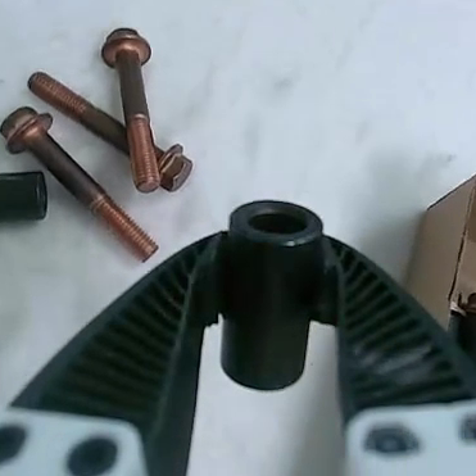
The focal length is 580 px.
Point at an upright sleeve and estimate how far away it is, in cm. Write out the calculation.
Location: (271, 306)
Opposite edges: (274, 389), (281, 202)
Apparent size = sqrt((281 - 274)**2 + (389 - 202)**2) = 187 px
Real size ~ 4.2 cm
Depth = focal length * real size / apparent size = 580 * 4.2 / 187 = 13.0 cm
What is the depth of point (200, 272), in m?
0.116
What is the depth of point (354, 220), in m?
0.259
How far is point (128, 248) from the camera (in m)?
0.226
